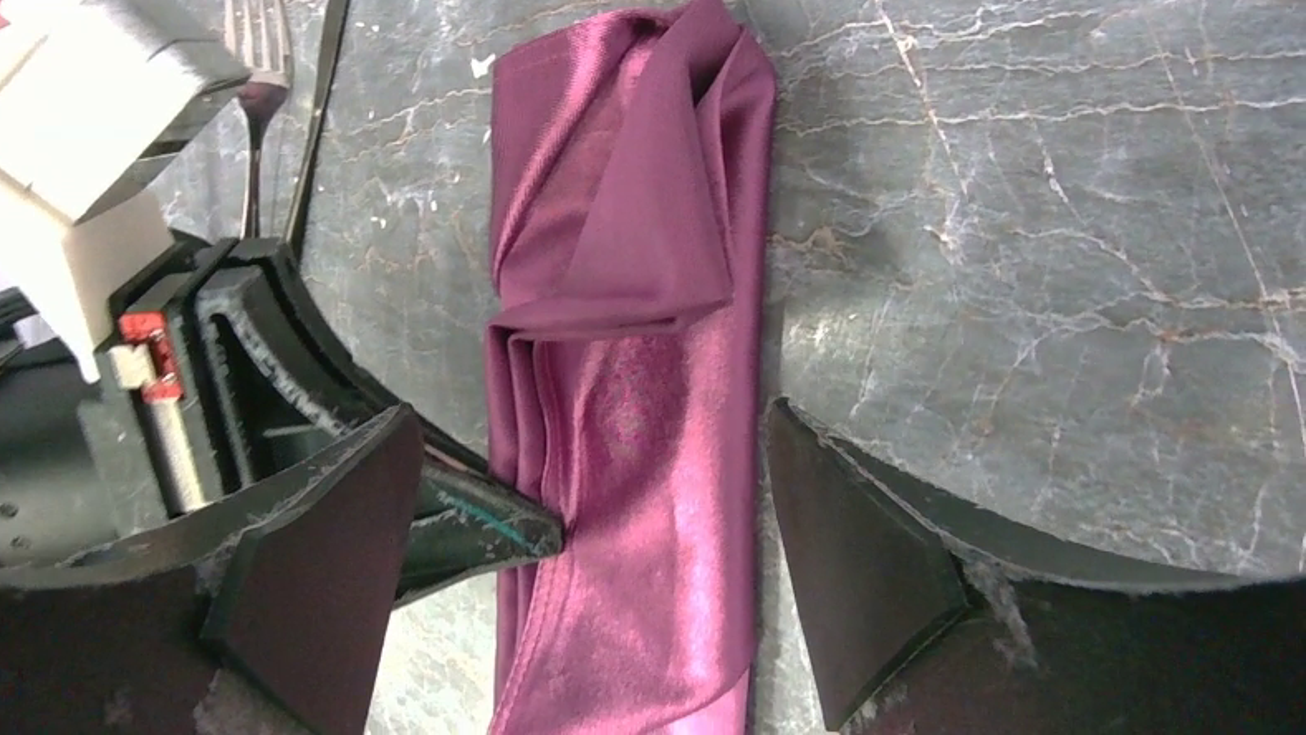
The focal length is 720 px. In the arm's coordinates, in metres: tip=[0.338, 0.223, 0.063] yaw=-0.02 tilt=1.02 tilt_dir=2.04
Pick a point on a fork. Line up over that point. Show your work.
Fork: pixel (270, 60)
Where the gripper would land: (701, 399)
Error right in the picture ≈ -0.227 m
Error up in the picture ≈ 0.137 m
Picture right, in the arm's axes = (cos(yaw), sin(yaw)) = (cos(-0.02), sin(-0.02)) = (1.000, -0.020)
Picture up, in the arm's axes = (-sin(yaw), cos(yaw)) = (0.020, 1.000)
Move = error right · picture right + error up · picture up = -0.227 · (1.000, -0.020) + 0.137 · (0.020, 1.000) = (-0.224, 0.142) m
New position = tip + move = (0.338, 0.223) + (-0.224, 0.142) = (0.114, 0.365) m
Distance to move = √((-0.224)² + 0.142²) = 0.265 m
Lined up before moving (within 0.02 m)? 0.265 ≥ 0.02, so no
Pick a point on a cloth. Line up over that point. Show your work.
Cloth: pixel (636, 96)
Where the gripper would land: (701, 399)
Error right in the picture ≈ -0.004 m
Error up in the picture ≈ 0.073 m
Picture right, in the arm's axes = (cos(yaw), sin(yaw)) = (cos(-0.02), sin(-0.02)) = (1.000, -0.020)
Picture up, in the arm's axes = (-sin(yaw), cos(yaw)) = (0.020, 1.000)
Move = error right · picture right + error up · picture up = -0.004 · (1.000, -0.020) + 0.073 · (0.020, 1.000) = (-0.003, 0.073) m
New position = tip + move = (0.338, 0.223) + (-0.003, 0.073) = (0.335, 0.296) m
Distance to move = √((-0.003)² + 0.073²) = 0.073 m
Lined up before moving (within 0.02 m)? 0.073 ≥ 0.02, so no
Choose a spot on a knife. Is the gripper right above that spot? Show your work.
Knife: pixel (338, 2)
Where the gripper would land: (701, 399)
Error right in the picture ≈ -0.171 m
Error up in the picture ≈ 0.149 m
Picture right, in the arm's axes = (cos(yaw), sin(yaw)) = (cos(-0.02), sin(-0.02)) = (1.000, -0.020)
Picture up, in the arm's axes = (-sin(yaw), cos(yaw)) = (0.020, 1.000)
Move = error right · picture right + error up · picture up = -0.171 · (1.000, -0.020) + 0.149 · (0.020, 1.000) = (-0.168, 0.152) m
New position = tip + move = (0.338, 0.223) + (-0.168, 0.152) = (0.170, 0.375) m
Distance to move = √((-0.168)² + 0.152²) = 0.227 m
Lined up (within 0.02 m)? 0.227 ≥ 0.02, so no
